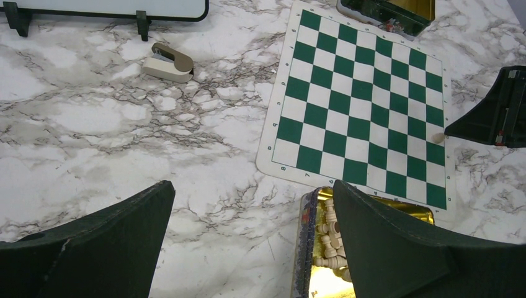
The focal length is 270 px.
Question: Is the small cream pawn at (329,252) to your left, gripper-wise?
Answer: no

Question: Report the depth value at the small cream pawn at (329,252). (in meters)
Answer: 0.343 m

Question: How far do I shift left or right to line up with the board at (360,97) (meters)?
Answer: right by 0.170 m

